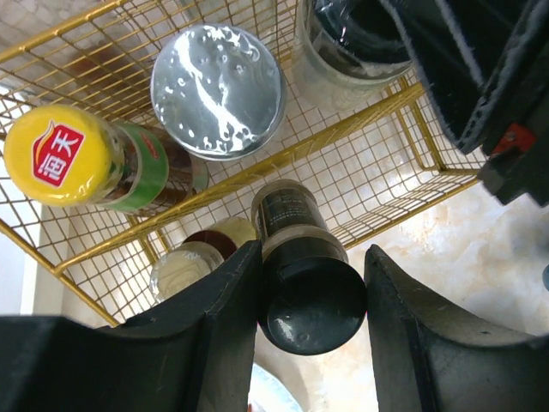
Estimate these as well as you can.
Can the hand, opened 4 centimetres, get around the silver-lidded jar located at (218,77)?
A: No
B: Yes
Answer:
A: No
